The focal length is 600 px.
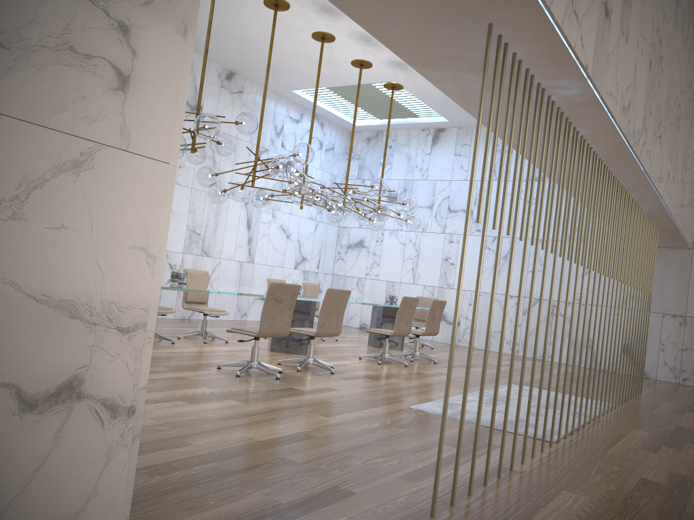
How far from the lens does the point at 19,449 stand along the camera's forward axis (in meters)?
0.91

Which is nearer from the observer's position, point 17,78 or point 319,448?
point 17,78

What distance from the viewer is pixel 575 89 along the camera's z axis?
3.88 metres

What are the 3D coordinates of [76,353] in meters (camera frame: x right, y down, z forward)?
(-0.44, 0.15, 0.98)

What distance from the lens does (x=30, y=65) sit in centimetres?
88

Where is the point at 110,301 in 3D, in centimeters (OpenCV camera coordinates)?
(-40, 7, 102)

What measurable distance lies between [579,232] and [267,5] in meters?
5.25

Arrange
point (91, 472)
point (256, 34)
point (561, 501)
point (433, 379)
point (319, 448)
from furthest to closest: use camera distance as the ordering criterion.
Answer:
point (256, 34) > point (433, 379) > point (319, 448) > point (561, 501) > point (91, 472)

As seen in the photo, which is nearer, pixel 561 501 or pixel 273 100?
pixel 561 501

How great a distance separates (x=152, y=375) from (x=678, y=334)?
9.69m

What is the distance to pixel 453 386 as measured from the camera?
725 centimetres

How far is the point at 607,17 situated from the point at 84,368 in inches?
157

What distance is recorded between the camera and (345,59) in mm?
10617

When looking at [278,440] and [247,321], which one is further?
[247,321]

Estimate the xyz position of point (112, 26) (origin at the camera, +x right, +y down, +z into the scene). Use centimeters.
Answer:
(-38, -38, 98)

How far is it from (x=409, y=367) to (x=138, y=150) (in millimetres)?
7784

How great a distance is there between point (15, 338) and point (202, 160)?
22.5 feet

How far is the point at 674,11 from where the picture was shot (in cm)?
643

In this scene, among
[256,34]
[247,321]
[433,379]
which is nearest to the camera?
[433,379]

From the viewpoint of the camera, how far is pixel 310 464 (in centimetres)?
349

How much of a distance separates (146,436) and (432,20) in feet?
9.54

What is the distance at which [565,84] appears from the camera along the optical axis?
12.5 ft

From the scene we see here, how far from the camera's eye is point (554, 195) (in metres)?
4.17
